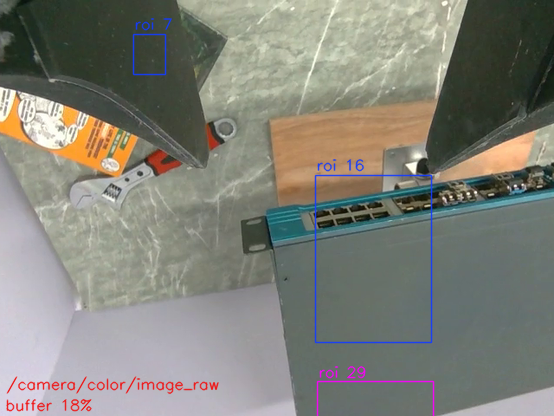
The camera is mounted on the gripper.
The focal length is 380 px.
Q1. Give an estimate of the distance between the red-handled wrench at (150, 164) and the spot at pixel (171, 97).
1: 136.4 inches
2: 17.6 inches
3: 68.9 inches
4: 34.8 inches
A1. 2

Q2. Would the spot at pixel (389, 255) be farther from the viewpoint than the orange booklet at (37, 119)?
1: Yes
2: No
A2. 2

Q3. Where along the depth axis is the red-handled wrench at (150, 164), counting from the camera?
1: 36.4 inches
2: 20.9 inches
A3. 2

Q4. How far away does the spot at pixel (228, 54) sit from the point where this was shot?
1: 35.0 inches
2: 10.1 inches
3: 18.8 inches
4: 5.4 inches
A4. 3

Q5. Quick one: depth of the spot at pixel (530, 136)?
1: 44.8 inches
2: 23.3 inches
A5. 2

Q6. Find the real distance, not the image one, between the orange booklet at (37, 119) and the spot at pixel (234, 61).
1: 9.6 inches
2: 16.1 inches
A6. 1

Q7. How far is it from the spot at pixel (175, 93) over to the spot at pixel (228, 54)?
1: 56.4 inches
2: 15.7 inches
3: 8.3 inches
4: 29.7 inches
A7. 2

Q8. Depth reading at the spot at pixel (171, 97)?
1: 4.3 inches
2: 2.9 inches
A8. 1

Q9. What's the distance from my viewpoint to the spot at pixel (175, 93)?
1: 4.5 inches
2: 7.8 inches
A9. 1

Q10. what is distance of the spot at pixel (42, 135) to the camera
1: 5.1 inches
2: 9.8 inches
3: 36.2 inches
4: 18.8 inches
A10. 4

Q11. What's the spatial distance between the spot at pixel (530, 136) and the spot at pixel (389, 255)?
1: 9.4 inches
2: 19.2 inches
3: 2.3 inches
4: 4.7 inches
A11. 2

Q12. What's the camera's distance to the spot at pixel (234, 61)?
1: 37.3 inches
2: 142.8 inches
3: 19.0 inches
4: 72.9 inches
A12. 3

